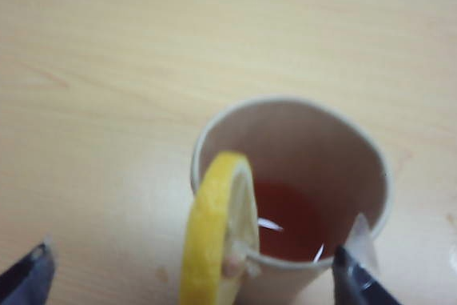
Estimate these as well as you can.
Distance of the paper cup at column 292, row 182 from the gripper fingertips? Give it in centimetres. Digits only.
10.4
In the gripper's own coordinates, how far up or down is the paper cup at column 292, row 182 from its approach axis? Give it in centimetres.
4.4 down
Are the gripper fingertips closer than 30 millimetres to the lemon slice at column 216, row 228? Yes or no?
Yes.
